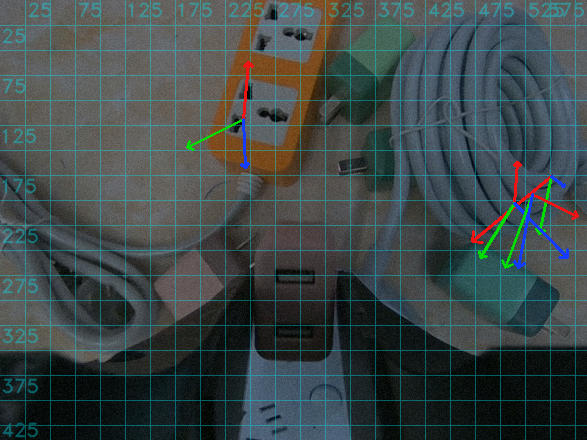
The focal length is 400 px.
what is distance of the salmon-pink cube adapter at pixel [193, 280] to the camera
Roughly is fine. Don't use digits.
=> twenty-one centimetres
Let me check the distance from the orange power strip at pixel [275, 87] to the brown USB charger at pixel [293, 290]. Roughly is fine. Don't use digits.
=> thirteen centimetres
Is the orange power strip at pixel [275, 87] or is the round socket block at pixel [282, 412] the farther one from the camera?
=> the orange power strip
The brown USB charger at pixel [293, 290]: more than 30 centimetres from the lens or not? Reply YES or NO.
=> NO
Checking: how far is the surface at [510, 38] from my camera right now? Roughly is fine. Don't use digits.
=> seventeen centimetres
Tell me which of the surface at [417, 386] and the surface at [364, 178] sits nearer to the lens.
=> the surface at [417, 386]
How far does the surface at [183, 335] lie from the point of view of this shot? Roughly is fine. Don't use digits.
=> nine centimetres
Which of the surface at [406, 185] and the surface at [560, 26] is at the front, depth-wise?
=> the surface at [406, 185]
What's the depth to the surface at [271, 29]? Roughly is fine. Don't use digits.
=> twenty-two centimetres
